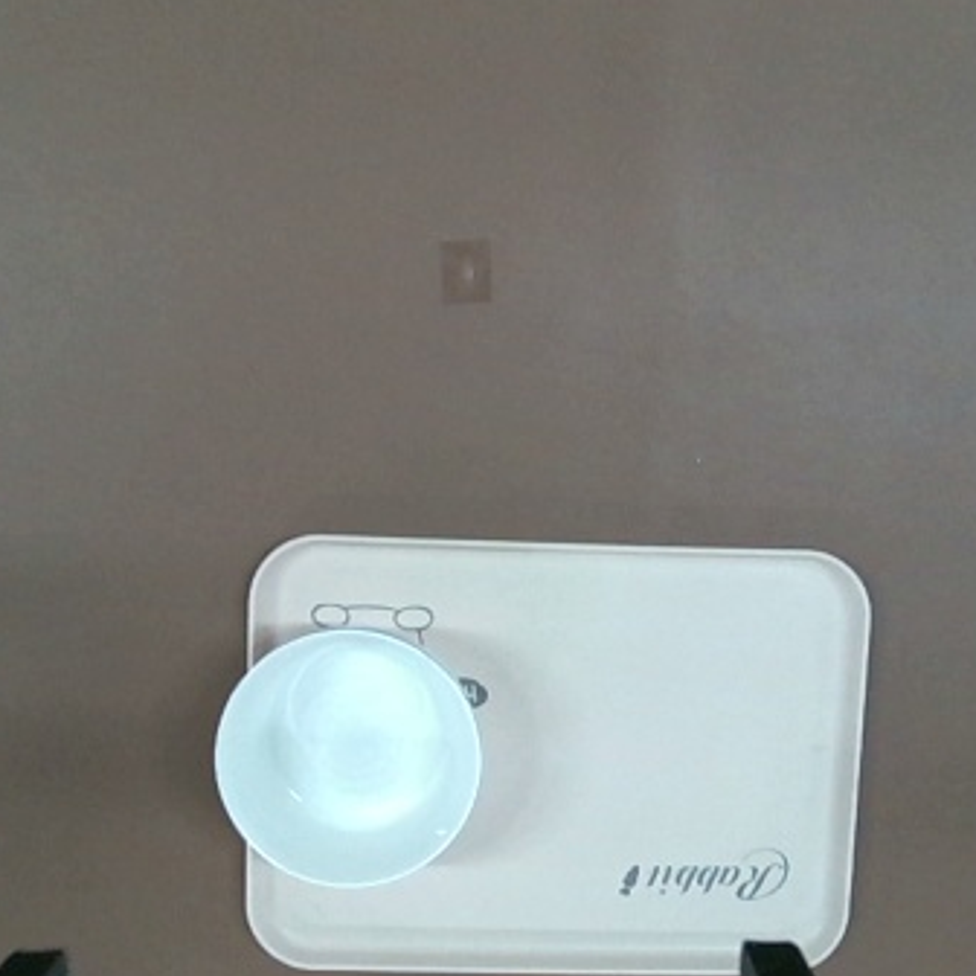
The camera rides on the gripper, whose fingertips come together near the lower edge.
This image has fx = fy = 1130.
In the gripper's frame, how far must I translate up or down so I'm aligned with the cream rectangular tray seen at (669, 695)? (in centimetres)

5.0 centimetres down.

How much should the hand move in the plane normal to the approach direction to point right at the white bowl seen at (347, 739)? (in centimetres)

5.6 centimetres left and 6.7 centimetres down.

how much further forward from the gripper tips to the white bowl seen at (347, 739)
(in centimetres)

37.7 centimetres.

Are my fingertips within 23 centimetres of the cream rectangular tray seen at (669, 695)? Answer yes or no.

No.

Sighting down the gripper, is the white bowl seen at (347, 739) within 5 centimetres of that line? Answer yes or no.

No.

